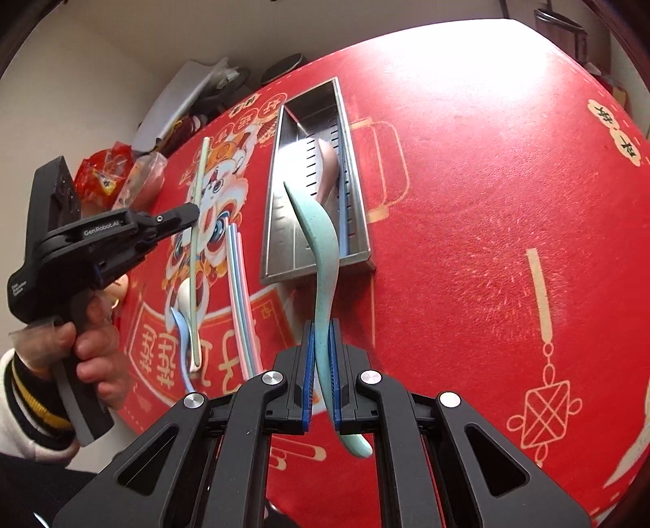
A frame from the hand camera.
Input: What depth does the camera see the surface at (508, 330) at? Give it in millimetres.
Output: 135 millimetres
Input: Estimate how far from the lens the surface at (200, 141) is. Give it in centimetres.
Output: 55.5 centimetres
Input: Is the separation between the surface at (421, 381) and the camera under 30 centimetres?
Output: Yes
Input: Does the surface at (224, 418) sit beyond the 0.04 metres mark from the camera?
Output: Yes
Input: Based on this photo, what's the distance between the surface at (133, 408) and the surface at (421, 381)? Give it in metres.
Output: 0.531 metres
